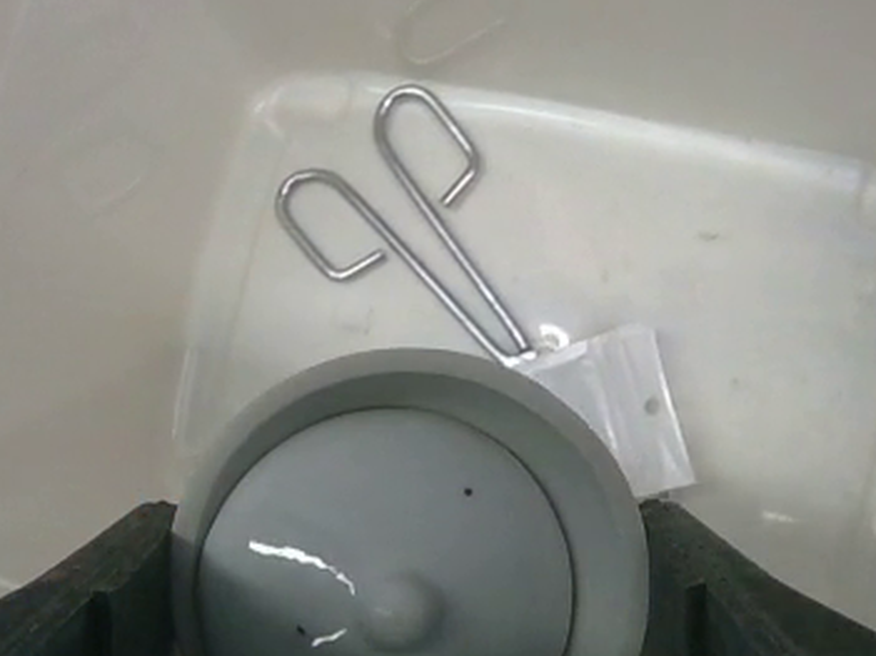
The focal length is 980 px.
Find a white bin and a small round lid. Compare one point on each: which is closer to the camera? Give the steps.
White bin: at (857, 101), depth ≈ 30.3 cm
Small round lid: at (385, 564), depth ≈ 11.5 cm
Depths: 11.5 < 30.3
Closer to the camera: small round lid
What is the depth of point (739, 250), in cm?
35.5
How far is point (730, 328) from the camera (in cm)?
35.4
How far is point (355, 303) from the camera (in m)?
0.380
